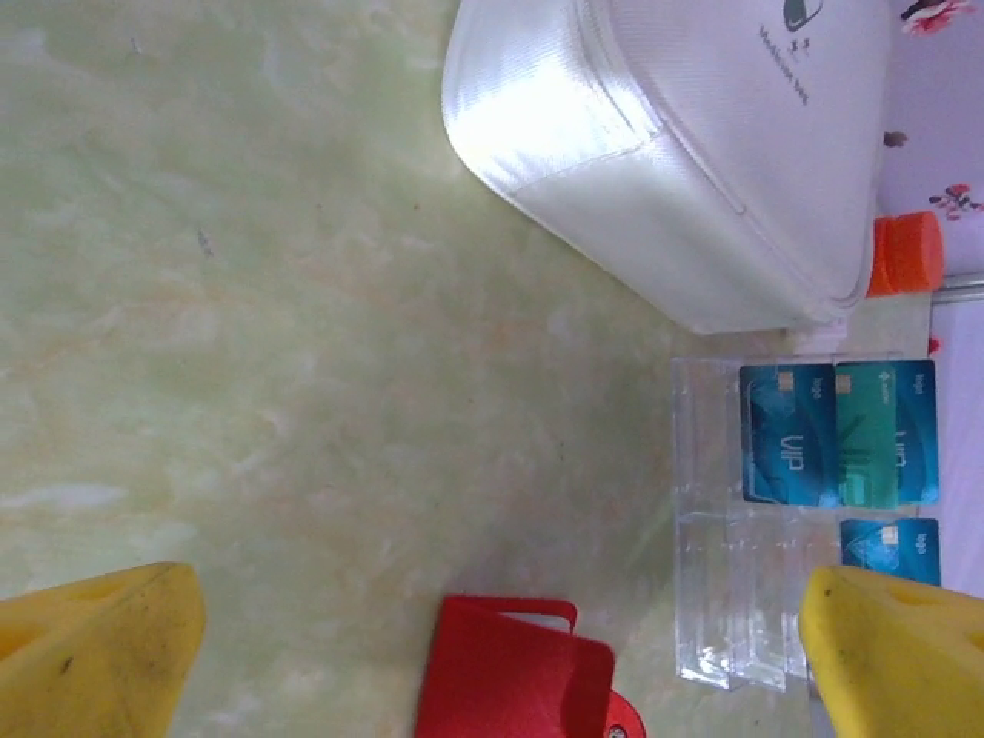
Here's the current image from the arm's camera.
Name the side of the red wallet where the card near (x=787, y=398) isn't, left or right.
left
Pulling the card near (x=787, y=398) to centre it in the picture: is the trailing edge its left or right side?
right
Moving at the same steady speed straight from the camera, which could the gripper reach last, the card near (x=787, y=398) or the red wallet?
the card
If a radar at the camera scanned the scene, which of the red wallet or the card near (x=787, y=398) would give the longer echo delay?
the card
